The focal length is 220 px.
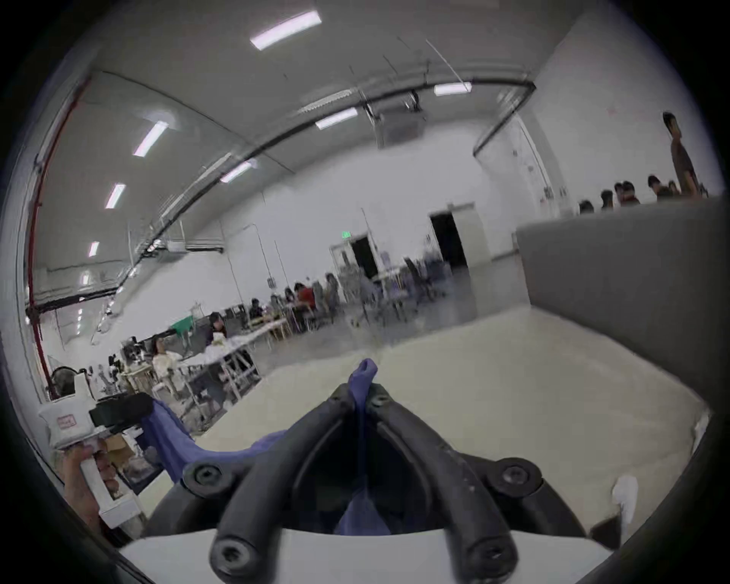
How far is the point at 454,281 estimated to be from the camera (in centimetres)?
551.0

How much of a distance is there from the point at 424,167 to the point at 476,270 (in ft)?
12.420

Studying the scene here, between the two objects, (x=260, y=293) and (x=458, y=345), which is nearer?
(x=458, y=345)

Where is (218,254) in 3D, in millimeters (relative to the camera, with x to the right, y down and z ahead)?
(-6534, -1678, 8114)

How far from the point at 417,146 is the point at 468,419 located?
312.07 inches

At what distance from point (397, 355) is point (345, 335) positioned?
9.281ft

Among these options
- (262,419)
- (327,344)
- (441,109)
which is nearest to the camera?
(262,419)

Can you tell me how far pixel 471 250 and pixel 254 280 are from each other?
8.224 m

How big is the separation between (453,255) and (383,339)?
489.6cm

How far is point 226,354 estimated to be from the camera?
1472mm

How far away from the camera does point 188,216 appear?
250.06 inches

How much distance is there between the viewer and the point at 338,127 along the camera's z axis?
5.256 metres

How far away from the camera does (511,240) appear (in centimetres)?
620.9

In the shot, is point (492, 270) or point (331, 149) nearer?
point (492, 270)

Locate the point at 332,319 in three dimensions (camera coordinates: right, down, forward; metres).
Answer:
(-0.860, 0.702, 5.553)

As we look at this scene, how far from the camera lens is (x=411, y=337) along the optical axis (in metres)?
2.851

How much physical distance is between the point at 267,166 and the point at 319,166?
1971mm

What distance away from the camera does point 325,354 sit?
326.9cm

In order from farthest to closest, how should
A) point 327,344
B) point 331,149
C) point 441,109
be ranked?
point 331,149, point 441,109, point 327,344

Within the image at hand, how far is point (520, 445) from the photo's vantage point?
380 mm

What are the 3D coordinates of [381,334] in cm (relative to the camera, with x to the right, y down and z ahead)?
(26.8, 66.1, 339.9)

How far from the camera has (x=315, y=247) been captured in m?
7.412

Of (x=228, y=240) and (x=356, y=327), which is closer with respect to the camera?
(x=356, y=327)
